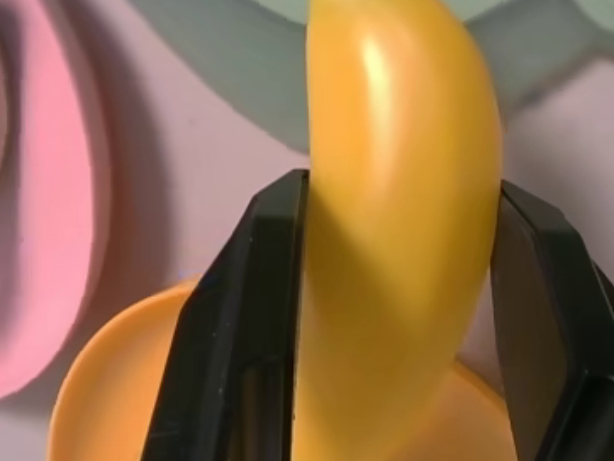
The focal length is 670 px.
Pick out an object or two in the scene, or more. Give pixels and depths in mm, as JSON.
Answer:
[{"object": "banana", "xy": [392, 111], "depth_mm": 108}]

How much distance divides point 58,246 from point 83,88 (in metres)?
0.071

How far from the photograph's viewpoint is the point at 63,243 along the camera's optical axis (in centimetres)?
24.4

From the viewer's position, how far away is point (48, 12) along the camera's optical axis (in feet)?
0.648

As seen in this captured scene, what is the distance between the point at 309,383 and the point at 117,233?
0.431 ft

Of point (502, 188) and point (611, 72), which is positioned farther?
point (611, 72)

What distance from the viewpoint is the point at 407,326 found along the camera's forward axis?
116 millimetres

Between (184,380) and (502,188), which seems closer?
(184,380)

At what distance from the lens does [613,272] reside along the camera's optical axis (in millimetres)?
163

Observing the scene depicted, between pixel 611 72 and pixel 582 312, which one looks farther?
pixel 611 72

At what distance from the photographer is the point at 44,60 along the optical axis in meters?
0.228

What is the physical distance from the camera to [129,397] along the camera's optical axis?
240mm

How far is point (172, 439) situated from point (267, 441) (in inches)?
0.41

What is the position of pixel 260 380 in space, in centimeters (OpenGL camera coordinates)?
(-0.5, -1.7, -8.1)

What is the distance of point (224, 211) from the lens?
0.216 metres

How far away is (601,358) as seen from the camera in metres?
0.082

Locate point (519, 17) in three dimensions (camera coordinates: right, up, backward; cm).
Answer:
(5.2, 5.2, -15.7)

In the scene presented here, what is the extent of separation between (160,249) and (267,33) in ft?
0.276
